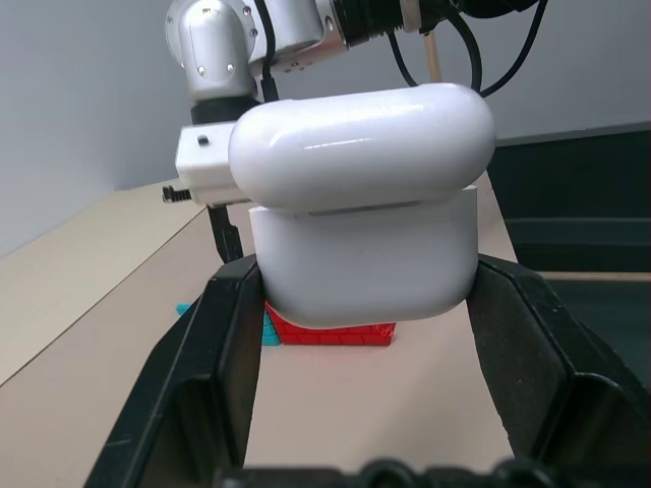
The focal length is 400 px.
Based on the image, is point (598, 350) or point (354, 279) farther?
point (354, 279)

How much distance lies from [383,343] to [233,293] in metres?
0.166

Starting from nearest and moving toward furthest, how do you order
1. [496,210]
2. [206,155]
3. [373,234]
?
[373,234] → [206,155] → [496,210]

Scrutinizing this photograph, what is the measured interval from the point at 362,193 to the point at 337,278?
22 millimetres

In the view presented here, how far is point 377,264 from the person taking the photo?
0.280ft

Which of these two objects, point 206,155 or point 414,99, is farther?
point 206,155

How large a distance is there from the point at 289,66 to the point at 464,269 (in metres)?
0.246

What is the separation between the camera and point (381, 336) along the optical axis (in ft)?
0.741

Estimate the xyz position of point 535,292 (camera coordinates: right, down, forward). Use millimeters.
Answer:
(37, 8, 71)

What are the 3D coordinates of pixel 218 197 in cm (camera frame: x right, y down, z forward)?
(-5.6, -2.5, 21.1)

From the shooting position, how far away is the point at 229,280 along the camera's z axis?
8.1cm

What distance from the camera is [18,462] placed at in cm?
22.6

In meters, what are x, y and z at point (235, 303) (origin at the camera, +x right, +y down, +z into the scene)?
(-0.016, 0.011, 0.073)

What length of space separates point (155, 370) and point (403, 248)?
5.2 centimetres

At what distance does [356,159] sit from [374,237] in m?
0.020

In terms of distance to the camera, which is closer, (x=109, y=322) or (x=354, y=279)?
(x=354, y=279)

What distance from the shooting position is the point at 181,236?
1.681ft

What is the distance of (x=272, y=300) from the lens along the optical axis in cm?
9.3

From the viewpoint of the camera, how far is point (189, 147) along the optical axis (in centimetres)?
20.2

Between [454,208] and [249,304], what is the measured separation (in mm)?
46

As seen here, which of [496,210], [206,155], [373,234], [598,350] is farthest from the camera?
[496,210]

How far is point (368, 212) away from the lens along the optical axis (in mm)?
82

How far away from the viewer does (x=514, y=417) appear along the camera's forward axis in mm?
73
